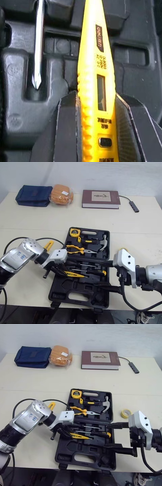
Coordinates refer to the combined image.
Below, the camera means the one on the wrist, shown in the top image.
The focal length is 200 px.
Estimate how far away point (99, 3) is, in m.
0.118
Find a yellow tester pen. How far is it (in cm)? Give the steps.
Pixel: (96, 73)
Opposite edges: (78, 88), (115, 87)
Span in the image = sqrt((115 - 78)^2 + (88 - 87)^2) = 37 px
Actual span ≈ 1.8 cm
Distance from the camera = focal length * actual span / span in the image = 200 * 1.8 / 37 = 9.7 cm
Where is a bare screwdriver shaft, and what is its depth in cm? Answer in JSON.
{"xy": [39, 32], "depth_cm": 10.8}
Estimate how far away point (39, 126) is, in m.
0.094
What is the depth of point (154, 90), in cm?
13.2
